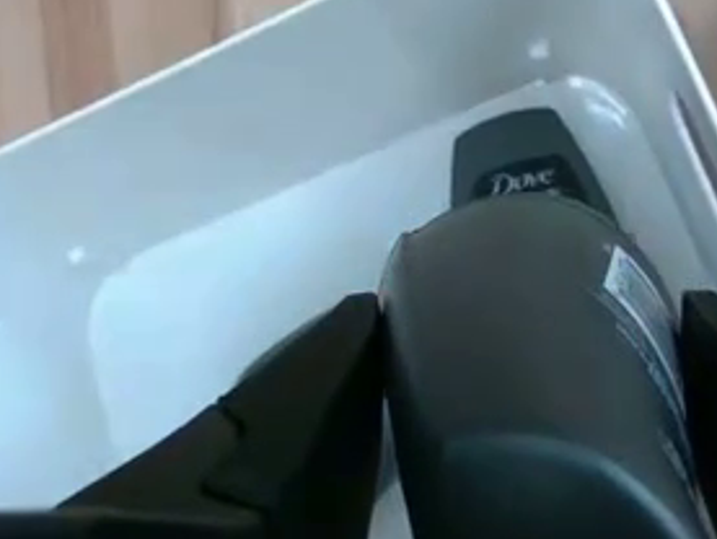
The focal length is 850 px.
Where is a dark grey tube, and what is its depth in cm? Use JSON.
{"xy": [534, 395], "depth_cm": 7.6}
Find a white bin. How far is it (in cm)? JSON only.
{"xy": [161, 125], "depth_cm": 19.2}
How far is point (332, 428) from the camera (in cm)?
7.5
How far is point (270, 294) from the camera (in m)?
0.246
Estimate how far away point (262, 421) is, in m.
0.071
